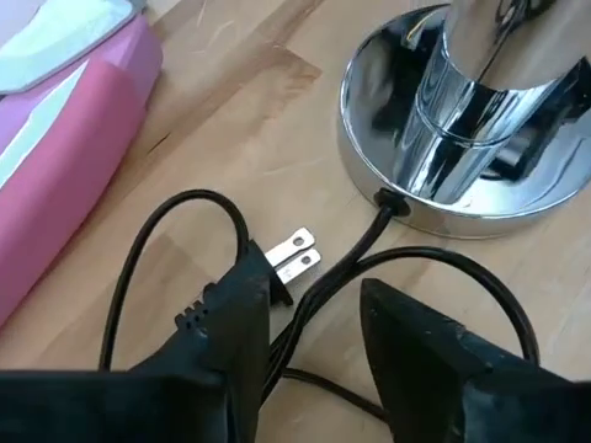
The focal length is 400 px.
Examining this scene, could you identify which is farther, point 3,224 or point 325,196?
point 325,196

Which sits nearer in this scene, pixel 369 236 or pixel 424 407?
pixel 424 407

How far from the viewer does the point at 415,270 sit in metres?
0.14

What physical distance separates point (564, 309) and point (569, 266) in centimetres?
1.6

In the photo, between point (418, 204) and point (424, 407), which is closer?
point (424, 407)

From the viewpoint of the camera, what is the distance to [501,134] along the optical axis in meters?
0.14

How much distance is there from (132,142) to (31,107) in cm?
4.8

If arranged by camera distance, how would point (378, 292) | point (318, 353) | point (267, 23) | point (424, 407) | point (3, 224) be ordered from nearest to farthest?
1. point (424, 407)
2. point (378, 292)
3. point (3, 224)
4. point (318, 353)
5. point (267, 23)

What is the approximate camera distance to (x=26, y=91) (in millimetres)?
126

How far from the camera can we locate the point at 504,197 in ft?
0.46

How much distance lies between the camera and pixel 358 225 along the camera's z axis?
15.6 cm

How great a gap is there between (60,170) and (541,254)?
168 millimetres

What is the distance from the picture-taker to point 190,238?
146 mm

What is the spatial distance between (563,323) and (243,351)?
0.12 meters

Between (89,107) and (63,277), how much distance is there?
0.07 m

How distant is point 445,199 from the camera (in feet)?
0.46

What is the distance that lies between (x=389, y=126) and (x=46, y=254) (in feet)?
0.43

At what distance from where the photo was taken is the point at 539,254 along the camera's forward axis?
148 millimetres

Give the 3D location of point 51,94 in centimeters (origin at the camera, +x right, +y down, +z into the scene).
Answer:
(-7.9, -4.1, 12.3)

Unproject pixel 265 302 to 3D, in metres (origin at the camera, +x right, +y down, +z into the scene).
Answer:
(-0.007, 0.019, 0.092)

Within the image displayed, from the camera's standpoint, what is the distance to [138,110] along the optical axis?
15.1 cm

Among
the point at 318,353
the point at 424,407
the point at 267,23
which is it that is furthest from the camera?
the point at 267,23

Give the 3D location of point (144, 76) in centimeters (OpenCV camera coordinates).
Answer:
(-5.9, -5.6, 15.1)
